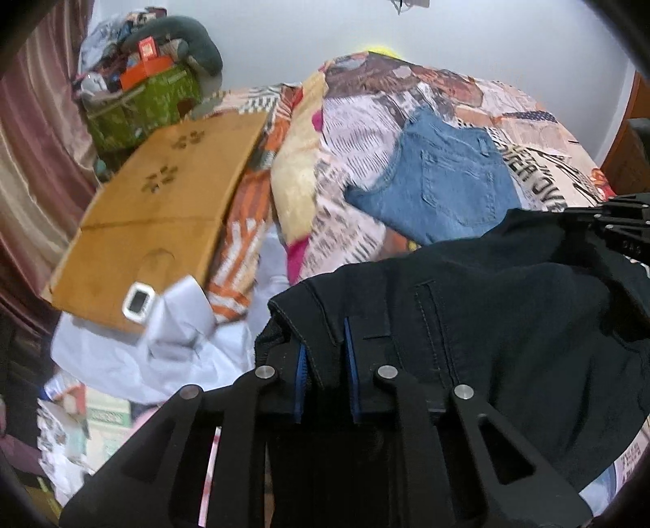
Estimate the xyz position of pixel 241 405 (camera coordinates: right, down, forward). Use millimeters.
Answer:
(-24, 41, 61)

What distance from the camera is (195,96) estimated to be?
3.404ft

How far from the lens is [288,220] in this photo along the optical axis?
0.27 meters

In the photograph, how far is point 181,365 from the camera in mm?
202

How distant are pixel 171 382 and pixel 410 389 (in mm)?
225

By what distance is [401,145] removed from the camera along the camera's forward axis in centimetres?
34.4

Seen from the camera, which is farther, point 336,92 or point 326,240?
point 336,92

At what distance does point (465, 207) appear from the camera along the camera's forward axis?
0.28 metres

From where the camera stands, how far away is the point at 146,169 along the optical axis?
1.255 ft

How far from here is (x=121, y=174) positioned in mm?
383

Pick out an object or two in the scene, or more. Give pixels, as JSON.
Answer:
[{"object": "dark navy cotton pants", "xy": [508, 325]}]

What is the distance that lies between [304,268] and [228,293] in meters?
0.13

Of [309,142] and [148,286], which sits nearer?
[148,286]

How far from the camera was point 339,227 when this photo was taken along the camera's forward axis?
23.2 centimetres

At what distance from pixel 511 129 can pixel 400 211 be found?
1.577ft

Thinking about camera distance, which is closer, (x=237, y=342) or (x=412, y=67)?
(x=237, y=342)

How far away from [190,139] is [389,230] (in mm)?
466

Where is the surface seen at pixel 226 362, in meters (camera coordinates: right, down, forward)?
(-0.104, 0.105, 0.233)
